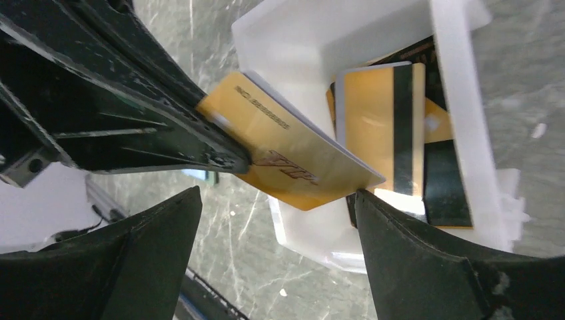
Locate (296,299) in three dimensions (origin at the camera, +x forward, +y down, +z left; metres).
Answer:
(0.299, 0.146, -0.009)

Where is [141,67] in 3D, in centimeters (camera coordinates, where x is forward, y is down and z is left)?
(10.8, -3.5, 5.5)

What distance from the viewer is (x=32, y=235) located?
714 mm

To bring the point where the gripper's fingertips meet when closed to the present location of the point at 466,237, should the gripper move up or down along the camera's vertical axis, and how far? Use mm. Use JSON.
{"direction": "down", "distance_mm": 27}

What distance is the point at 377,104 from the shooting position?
0.191m

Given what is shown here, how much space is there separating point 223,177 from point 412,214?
22.6cm

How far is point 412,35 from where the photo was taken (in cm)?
18.5

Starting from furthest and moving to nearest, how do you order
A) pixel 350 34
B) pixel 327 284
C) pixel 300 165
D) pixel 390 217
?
pixel 327 284 > pixel 350 34 > pixel 300 165 > pixel 390 217

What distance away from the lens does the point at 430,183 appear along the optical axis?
0.179 metres

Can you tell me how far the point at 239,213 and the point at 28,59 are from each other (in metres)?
0.260

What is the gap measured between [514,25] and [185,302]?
20.83 inches

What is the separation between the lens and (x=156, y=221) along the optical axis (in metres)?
0.100

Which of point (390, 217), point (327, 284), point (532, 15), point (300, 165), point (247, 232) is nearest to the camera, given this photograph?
point (390, 217)

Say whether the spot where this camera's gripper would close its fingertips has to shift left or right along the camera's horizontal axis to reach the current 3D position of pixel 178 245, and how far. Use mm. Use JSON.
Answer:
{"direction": "left", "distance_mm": 40}

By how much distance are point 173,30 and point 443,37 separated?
1.166 ft

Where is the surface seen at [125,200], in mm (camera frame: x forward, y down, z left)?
(598, 87, 338)

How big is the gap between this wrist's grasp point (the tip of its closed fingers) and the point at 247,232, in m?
0.202

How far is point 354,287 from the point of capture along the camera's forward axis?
248 millimetres

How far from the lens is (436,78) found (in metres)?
0.170

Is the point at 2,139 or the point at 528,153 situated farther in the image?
the point at 528,153

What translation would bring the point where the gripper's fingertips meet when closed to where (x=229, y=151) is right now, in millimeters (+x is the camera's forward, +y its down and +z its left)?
(-28, -22, 19)

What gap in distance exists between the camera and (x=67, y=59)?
92 millimetres

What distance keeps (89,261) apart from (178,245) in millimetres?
53

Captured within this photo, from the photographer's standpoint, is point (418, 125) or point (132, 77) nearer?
point (132, 77)

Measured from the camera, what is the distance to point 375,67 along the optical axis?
0.189m

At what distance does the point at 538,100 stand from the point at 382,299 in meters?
0.134

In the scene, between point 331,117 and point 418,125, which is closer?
point 418,125
